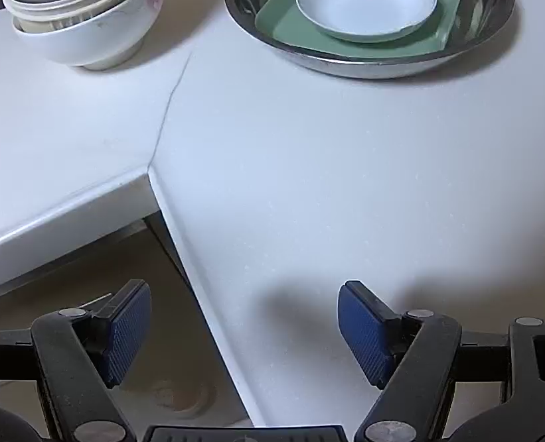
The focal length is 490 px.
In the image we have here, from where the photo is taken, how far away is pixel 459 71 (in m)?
0.30

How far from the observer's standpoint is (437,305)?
22.4cm

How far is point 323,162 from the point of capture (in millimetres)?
279

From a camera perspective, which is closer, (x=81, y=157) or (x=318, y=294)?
(x=318, y=294)

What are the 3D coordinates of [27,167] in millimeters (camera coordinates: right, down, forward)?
(-169, -34, 313)

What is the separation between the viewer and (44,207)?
0.29 meters

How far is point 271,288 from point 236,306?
0.062ft

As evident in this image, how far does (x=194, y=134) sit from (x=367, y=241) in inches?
5.10

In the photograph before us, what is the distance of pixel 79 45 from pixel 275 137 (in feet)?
0.50

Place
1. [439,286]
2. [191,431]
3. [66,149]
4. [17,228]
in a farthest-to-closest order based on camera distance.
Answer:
[66,149] → [17,228] → [439,286] → [191,431]

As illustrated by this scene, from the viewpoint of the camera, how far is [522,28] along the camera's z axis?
322 mm

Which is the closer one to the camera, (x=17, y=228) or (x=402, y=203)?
(x=402, y=203)

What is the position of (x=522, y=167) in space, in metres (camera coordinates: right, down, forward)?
(0.143, -0.027, 0.258)

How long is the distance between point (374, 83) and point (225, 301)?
169mm

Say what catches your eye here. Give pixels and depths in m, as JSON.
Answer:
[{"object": "small flowered white dish", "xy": [366, 6], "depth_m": 0.344}]

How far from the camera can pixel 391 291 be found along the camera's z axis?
0.23 metres

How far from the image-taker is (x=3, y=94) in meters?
0.37

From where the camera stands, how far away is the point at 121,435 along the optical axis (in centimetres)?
5.9
